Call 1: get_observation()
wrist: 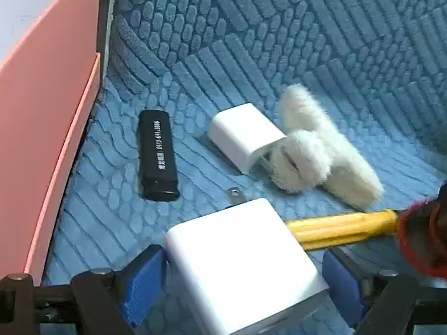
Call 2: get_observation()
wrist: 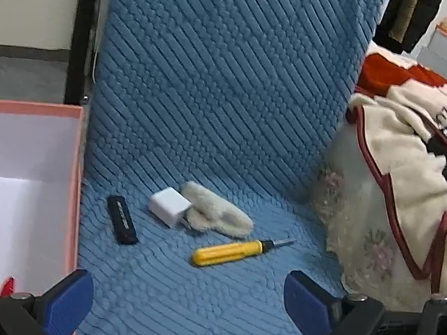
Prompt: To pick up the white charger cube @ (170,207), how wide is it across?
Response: Roughly 5.0 centimeters.

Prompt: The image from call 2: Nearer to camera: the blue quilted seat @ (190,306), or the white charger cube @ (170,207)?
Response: The blue quilted seat.

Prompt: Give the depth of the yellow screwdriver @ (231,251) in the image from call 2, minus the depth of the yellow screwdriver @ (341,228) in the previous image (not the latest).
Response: 22.0 centimeters.

